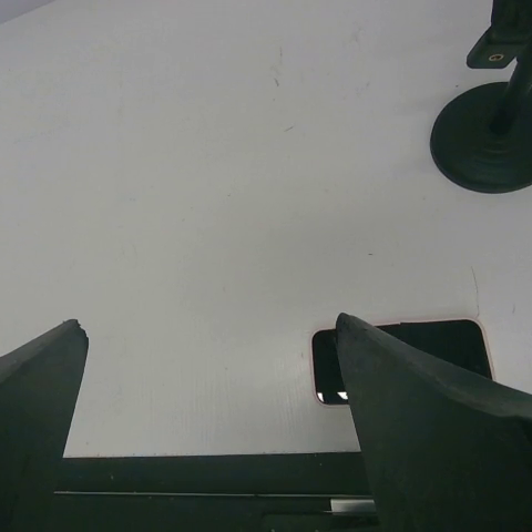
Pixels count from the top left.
**Question:** which way to nudge the arm for the phone stand located at (500, 135), left or right
**Answer:** Right.

**Question:** How far off is the phone stand located at (500, 135) from whoever took this picture?
**Answer:** Approximately 39.6 cm.

